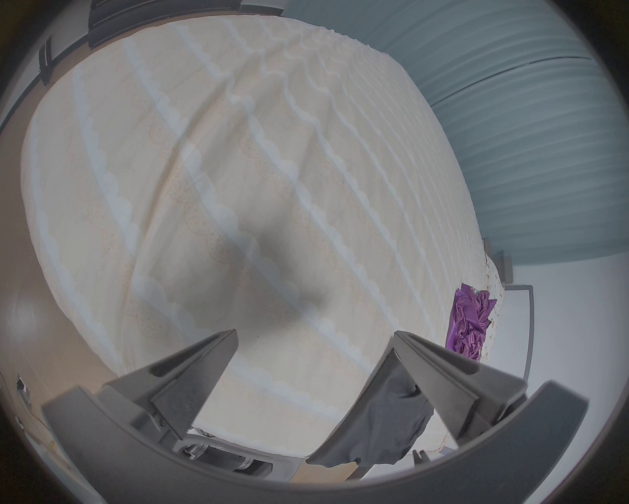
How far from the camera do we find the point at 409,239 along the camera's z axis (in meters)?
0.270

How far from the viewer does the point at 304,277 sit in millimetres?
158

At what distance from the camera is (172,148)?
98 mm

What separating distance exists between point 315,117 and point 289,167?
0.093 meters

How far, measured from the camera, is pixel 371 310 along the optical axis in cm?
20.4

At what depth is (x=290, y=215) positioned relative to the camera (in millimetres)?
155

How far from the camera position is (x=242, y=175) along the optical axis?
0.132m

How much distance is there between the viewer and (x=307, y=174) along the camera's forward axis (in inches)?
6.68

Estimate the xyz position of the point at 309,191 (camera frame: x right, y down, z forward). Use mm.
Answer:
(-4, -62, 170)

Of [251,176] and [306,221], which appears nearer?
[251,176]

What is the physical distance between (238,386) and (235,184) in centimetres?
17.1

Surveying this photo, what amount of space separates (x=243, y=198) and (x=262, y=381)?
161 millimetres

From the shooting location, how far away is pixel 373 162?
236 mm

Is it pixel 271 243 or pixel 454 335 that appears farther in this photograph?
pixel 454 335

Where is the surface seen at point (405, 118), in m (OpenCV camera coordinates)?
(0.260, -0.376, 0.363)

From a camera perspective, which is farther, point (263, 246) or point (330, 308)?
point (330, 308)

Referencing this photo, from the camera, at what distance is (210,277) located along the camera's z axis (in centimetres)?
11.4

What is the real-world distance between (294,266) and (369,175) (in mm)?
173

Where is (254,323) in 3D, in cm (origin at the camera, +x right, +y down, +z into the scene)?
(-4.8, 5.9, 13.0)

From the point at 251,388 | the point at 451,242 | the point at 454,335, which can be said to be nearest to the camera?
the point at 251,388

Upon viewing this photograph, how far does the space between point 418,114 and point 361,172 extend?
575mm

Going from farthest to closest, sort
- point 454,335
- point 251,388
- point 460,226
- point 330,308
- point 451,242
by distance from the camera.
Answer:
point 460,226, point 451,242, point 454,335, point 330,308, point 251,388

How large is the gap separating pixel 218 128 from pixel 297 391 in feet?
0.858
